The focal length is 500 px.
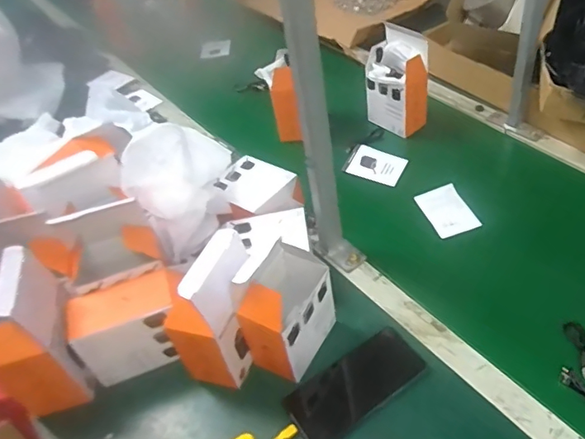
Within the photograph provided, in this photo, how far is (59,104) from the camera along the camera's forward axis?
1.091 m

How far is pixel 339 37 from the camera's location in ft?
3.964

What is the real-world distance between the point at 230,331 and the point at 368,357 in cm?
17.0

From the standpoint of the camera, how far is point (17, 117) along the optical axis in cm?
101.1

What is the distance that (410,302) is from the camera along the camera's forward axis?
0.640m

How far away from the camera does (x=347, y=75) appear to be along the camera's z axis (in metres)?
1.027

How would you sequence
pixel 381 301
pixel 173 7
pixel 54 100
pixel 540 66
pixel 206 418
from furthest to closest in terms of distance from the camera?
pixel 173 7
pixel 54 100
pixel 540 66
pixel 381 301
pixel 206 418

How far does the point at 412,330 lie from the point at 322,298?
0.428 ft

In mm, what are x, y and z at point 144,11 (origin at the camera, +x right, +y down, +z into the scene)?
(-352, -506, 1276)

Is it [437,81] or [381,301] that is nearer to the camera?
[381,301]

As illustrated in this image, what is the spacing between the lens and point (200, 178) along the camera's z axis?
729 mm

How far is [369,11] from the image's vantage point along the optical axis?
1276mm

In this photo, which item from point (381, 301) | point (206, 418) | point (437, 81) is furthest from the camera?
point (437, 81)

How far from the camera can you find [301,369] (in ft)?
1.885

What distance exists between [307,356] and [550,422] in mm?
278

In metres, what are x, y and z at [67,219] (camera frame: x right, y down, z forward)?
(-0.239, 0.000, 0.583)

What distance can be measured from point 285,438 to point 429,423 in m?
0.155

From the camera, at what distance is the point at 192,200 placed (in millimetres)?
690

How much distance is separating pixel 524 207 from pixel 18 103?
3.133ft

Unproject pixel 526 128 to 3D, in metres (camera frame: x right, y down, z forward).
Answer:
(0.423, -0.165, 0.847)

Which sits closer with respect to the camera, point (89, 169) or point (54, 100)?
point (89, 169)

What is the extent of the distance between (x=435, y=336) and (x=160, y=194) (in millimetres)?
397

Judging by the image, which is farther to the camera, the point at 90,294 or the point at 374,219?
the point at 374,219
